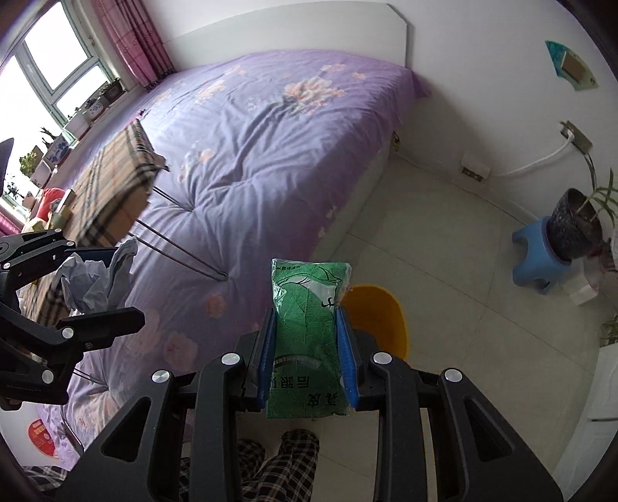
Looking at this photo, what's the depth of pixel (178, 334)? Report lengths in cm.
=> around 38 centimeters
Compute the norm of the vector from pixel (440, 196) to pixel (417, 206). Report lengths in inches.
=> around 6 inches
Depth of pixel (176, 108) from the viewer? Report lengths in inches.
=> around 36 inches
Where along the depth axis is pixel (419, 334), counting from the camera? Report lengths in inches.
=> around 29 inches
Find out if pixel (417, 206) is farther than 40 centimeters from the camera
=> yep
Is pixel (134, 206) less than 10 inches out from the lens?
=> yep
